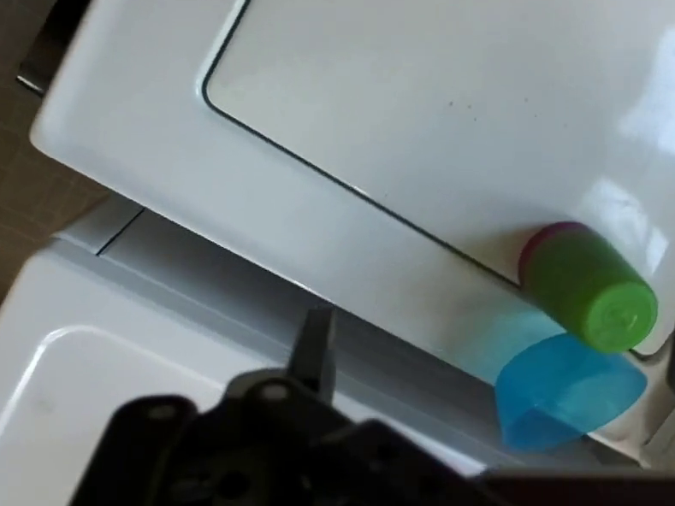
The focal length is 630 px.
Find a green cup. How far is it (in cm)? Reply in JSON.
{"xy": [587, 286], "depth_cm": 41.6}
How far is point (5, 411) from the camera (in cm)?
48.9
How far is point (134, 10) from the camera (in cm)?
41.9
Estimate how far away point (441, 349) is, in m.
0.516
